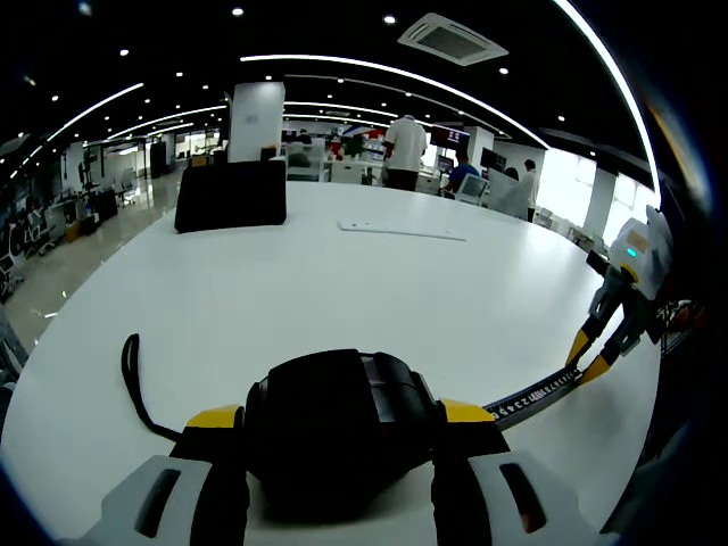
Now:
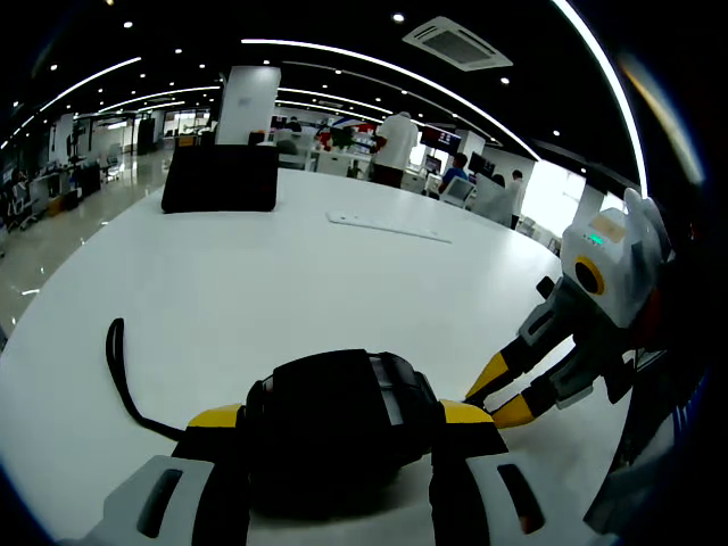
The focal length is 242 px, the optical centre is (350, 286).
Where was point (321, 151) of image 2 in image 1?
[333, 161]
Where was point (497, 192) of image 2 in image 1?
[511, 186]
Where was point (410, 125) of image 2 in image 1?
[415, 127]
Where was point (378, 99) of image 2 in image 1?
[383, 104]
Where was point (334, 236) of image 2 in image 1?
[347, 243]
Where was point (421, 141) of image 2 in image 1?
[431, 142]
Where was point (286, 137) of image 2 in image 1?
[297, 150]
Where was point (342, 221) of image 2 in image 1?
[354, 228]
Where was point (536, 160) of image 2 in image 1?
[546, 149]
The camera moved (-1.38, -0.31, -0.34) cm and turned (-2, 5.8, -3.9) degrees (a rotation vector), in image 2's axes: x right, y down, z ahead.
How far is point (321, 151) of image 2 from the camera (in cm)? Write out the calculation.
In image 1: (333, 161)
Lens distortion: too large to triangulate
Estimated depth ≈ 274.4 cm
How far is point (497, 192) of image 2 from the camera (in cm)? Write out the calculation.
In image 1: (511, 186)
Lens distortion: too large to triangulate
Estimated depth ≈ 134.9 cm
